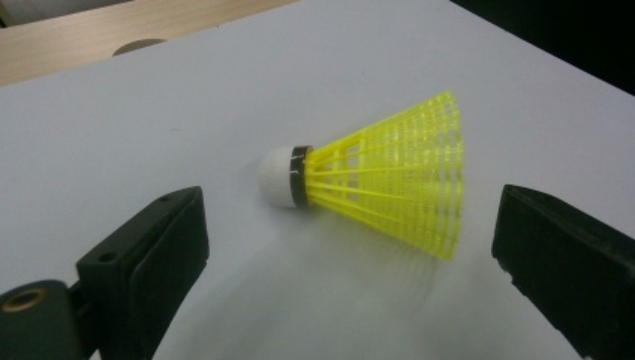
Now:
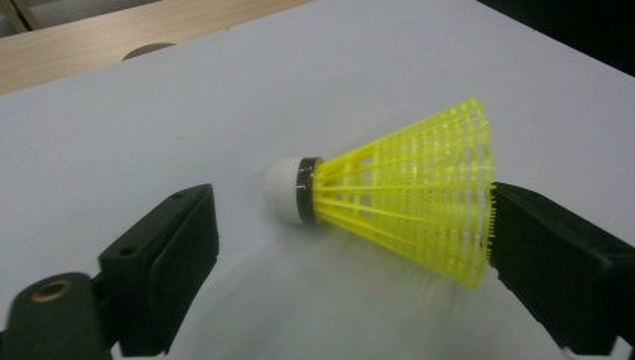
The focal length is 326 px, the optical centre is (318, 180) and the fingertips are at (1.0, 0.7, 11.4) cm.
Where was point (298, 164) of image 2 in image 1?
[291, 152]
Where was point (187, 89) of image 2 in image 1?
[181, 84]
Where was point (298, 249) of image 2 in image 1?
[293, 232]
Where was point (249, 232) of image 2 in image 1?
[245, 216]
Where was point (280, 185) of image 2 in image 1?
[275, 171]
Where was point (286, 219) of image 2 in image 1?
[280, 203]
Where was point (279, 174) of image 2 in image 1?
[273, 161]
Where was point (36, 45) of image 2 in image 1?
[22, 40]
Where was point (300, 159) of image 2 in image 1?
[292, 148]
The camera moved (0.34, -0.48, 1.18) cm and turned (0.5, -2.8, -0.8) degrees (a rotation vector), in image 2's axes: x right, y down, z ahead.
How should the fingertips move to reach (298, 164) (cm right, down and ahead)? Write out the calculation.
Match in image 1: (291, 152)
Lens distortion: small
Without the rotation = (291, 152) rotated by (-0.5, 2.8, 0.8) degrees = (307, 155)
Parallax in x = 307 - 298 = 9 px, too small to triangulate
Depth by eye ~ 12.5 cm
Right of the camera = (x - centre x) * depth / focal length = (298 - 318) * 12.5 / 326 = -0.8 cm
Down from the camera = (y - centre y) * depth / focal length = (164 - 180) * 12.5 / 326 = -0.6 cm
Offset = (right, down, depth) - fingertips = (-0.8, -0.6, 12.5) - (1.0, 0.7, 11.4) = (-1.8, -1.3, 1.1) cm
Between the fingers? no
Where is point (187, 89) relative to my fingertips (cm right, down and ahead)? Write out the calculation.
Match in image 1: (181, 84)
Lens distortion: small
Without the rotation = (181, 84) rotated by (-0.5, 2.8, 0.8) degrees = (201, 87)
Parallax in x = 201 - 187 = 14 px
Pixels from centre = 201 - 318 = -117 px
Depth = (focal length * move right - pixels from centre * move ahead) / parallax = (326 * 0.34 - (-117) * 1.18) / 14 = (110.84 - (-138.06)) / 14 = 248.9 / 14 = 17.8 cm
Right of the camera = (x - centre x) * depth / focal length = (187 - 318) * 17.8 / 326 = -7.2 cm
Down from the camera = (y - centre y) * depth / focal length = (89 - 180) * 17.8 / 326 = -5.0 cm
Offset = (right, down, depth) - fingertips = (-7.2, -5.0, 17.8) - (1.0, 0.7, 11.4) = (-8.2, -5.7, 6.4) cm
Between the fingers? no
